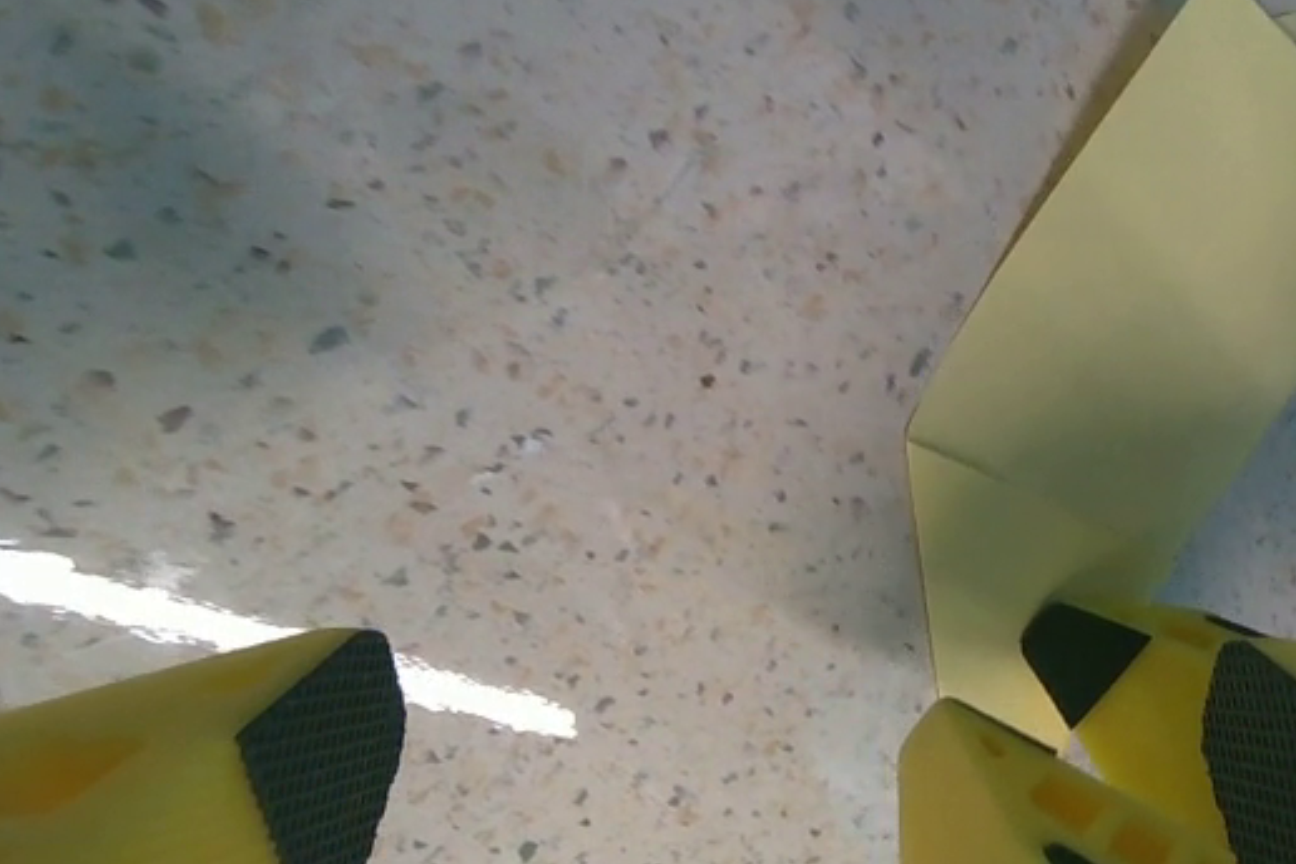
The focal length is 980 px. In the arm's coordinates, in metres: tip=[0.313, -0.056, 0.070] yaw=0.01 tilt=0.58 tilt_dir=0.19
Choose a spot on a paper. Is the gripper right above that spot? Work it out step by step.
Paper: at (1226, 214)
Spot straight below the gripper: (575, 429)
Gap right in the picture: about 0.142 m
Gap up in the picture: about 0.012 m
Picture right, in the arm's axes = (cos(yaw), sin(yaw)) = (cos(0.01), sin(0.01)) = (1.000, 0.010)
Picture up, in the arm's axes = (-sin(yaw), cos(yaw)) = (-0.010, 1.000)
Move = gap right * picture right + gap up * picture up = 0.142 * (1.000, 0.010) + 0.012 * (-0.010, 1.000) = (0.142, 0.013) m
Target = tip + move = (0.313, -0.056) + (0.142, 0.013) = (0.455, -0.043) m
Length of the move = sqrt(0.142^2 + 0.013^2) = 0.143 m
Lined up (within 0.02 m)? 0.143 >= 0.02, so no
